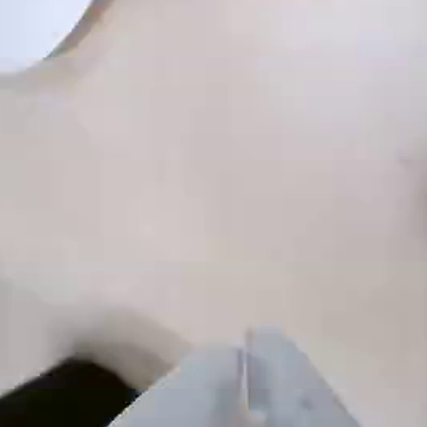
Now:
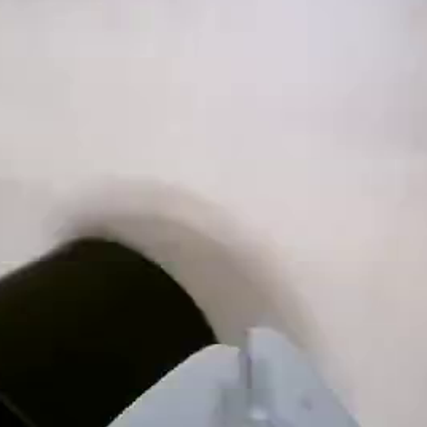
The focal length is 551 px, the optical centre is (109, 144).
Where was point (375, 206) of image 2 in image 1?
[383, 356]
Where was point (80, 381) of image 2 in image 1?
out of view
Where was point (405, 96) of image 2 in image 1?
[408, 226]
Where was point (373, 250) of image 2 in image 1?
[387, 409]
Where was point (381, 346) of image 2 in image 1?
out of view
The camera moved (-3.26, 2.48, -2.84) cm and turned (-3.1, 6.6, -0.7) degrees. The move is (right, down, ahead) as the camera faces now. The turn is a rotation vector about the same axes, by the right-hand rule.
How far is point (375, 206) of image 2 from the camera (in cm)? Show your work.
Same point in image 1: (383, 356)
Lens distortion: small
With the camera's turn undone = (383, 356) rotated by (3.1, -6.6, 0.7) degrees = (301, 316)
Disparity in y = 316 - 206 = 110 px
Pixels from centre = 316 - 144 = 172 px
Depth = (focal length · move down - pixels from centre · move ahead) / disparity = (551 · 2.48 - 172 · (-2.84)) / 110 = (1366.48 - (-488.48)) / 110 = 1854.96 / 110 = 16.9 cm
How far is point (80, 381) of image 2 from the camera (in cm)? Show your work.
Same point in image 1: out of view, so can't triangulate
Depth ≈ 18.9 cm
